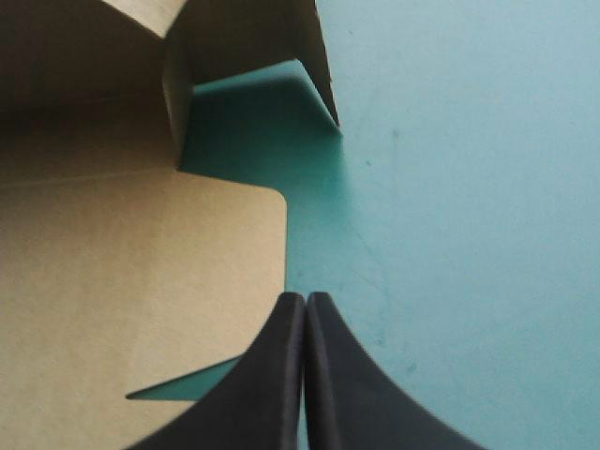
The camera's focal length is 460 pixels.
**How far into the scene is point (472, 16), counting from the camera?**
About 45 centimeters from the camera.

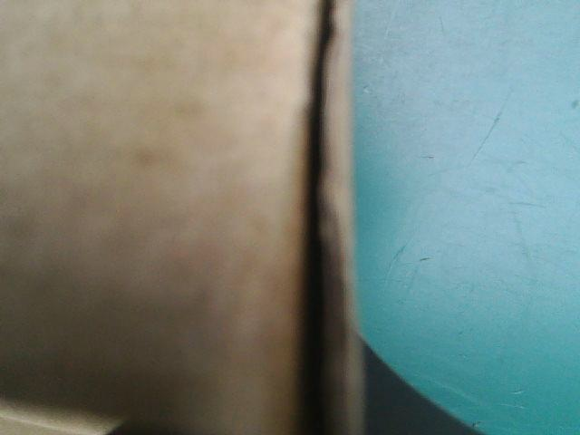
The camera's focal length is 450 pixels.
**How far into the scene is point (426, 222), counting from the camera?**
About 24 centimeters from the camera.

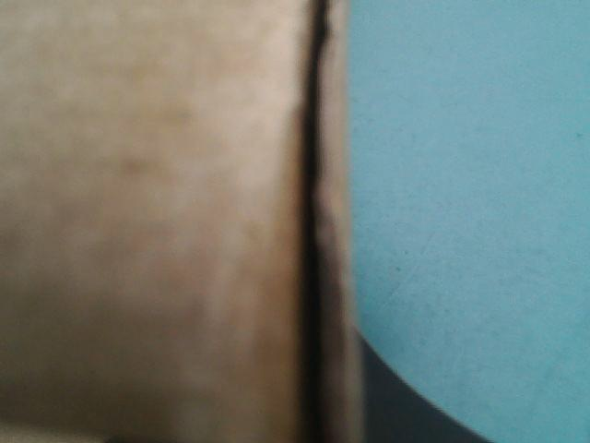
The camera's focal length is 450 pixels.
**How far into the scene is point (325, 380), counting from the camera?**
About 8 centimeters from the camera.

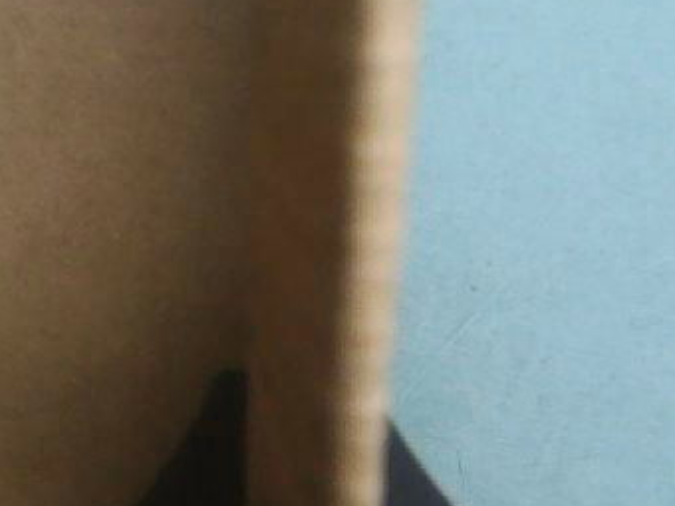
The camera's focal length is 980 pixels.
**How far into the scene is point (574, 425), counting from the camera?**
About 32 centimeters from the camera.

